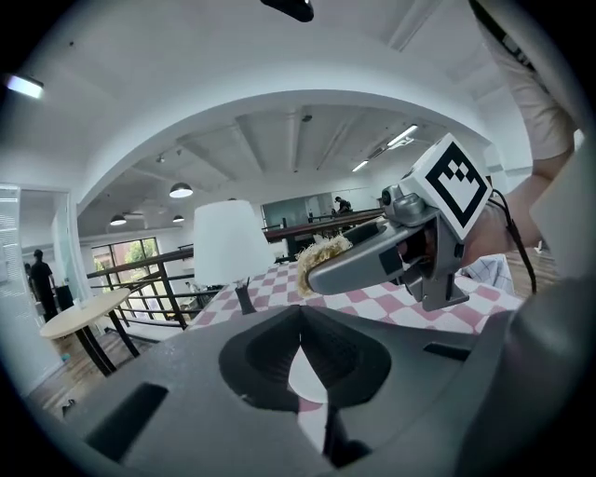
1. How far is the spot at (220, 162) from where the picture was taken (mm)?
4243 mm
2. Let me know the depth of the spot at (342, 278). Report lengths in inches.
4.1 in
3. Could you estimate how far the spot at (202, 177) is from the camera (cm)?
465.9 cm
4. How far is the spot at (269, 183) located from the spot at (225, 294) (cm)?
643.4 cm
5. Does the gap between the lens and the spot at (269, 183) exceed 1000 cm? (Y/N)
N
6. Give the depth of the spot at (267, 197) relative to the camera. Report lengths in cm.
647.1 cm
